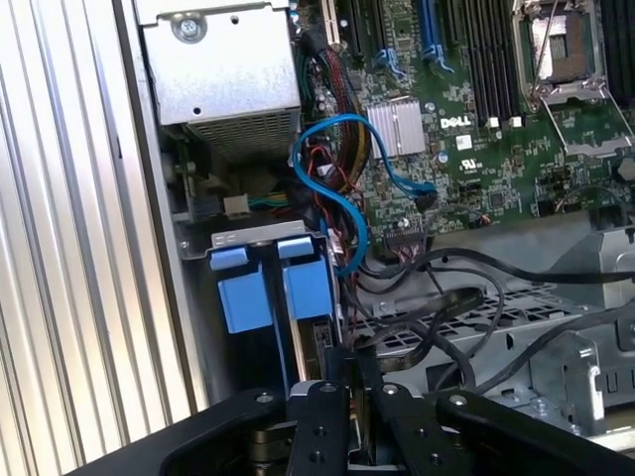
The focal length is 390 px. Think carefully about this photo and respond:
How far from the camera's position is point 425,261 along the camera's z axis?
1.066 ft

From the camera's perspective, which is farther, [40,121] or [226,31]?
[40,121]

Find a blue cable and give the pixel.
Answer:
[342, 198]

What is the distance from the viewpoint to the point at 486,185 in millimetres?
338

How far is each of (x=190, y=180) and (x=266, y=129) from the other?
4.7 centimetres

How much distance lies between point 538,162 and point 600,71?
9.5 cm

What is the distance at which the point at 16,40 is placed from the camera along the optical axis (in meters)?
0.307

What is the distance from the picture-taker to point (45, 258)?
31.6 centimetres

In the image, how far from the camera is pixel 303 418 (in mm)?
91

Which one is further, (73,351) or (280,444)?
(73,351)

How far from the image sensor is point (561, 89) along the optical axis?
0.332 meters

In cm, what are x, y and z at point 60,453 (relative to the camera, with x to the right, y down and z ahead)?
(-21.4, 17.5, 32.3)

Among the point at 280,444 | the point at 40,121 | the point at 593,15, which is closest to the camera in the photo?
the point at 280,444

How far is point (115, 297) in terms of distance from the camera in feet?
1.061

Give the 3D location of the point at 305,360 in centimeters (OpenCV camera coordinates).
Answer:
(-0.6, 5.8, 19.6)

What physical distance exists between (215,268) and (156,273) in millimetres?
170

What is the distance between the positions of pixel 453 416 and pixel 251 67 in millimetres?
155

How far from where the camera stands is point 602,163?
35.0 centimetres
